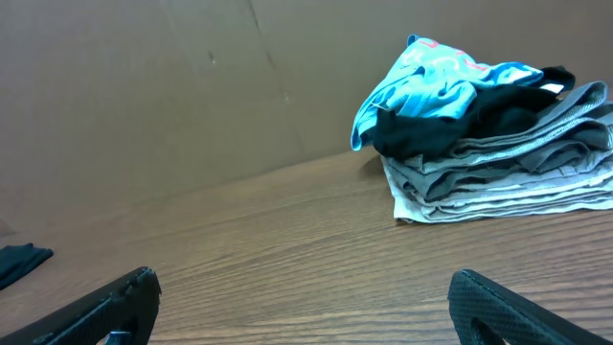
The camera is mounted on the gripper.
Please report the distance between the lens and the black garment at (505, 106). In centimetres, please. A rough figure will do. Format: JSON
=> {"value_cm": 34}
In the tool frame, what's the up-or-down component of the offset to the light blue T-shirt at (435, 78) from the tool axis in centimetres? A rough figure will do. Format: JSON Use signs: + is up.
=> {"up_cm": 2}
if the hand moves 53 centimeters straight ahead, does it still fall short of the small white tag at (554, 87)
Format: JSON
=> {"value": false}
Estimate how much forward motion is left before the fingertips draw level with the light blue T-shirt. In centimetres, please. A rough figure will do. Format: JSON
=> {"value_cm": 30}
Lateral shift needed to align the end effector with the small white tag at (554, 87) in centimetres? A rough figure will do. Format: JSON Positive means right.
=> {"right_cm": 30}
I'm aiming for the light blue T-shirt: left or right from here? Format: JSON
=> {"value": "right"}
